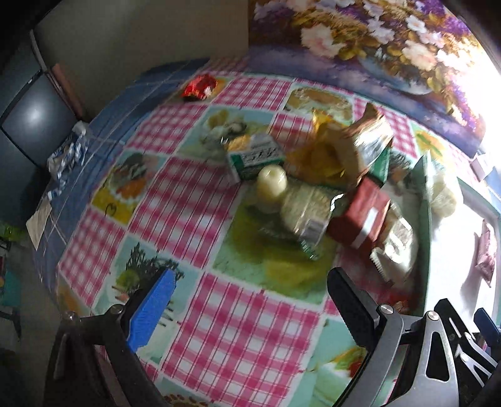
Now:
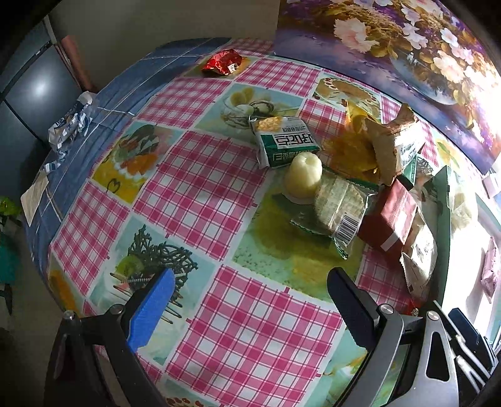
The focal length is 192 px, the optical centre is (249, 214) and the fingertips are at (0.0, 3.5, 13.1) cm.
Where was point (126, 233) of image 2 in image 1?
[123, 250]
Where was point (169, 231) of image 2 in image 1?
[159, 246]
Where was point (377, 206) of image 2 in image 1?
[346, 206]
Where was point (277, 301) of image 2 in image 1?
[254, 301]
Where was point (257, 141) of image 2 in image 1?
[228, 161]
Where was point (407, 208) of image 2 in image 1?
[378, 205]
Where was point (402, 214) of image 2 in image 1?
[372, 212]
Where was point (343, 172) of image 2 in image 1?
[310, 179]
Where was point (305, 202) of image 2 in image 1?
[273, 211]
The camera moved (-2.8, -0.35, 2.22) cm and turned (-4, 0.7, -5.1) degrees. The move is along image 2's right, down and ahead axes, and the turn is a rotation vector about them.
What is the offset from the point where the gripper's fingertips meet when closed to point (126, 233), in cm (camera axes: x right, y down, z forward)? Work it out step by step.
Same point in image 1: (123, 250)
Lens distortion: too large to triangulate
Depth ≈ 17.9 cm
Right of the camera ≈ -13.6 cm
Down from the camera ≈ 2.0 cm
Offset = (right, down, depth) - fingertips = (-13.6, 2.0, 17.9) - (0.0, 3.5, 13.1) = (-13.6, -1.5, 4.8) cm
Would the fingertips close on that exact spot? no
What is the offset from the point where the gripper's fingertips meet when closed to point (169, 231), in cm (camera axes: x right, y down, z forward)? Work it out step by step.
Same point in image 1: (159, 246)
Lens distortion: too large to triangulate
Depth ≈ 17.7 cm
Right of the camera ≈ -7.9 cm
Down from the camera ≈ 1.7 cm
Offset = (right, down, depth) - fingertips = (-7.9, 1.7, 17.7) - (0.0, 3.5, 13.1) = (-7.9, -1.8, 4.6) cm
Would the fingertips close on that exact spot? no
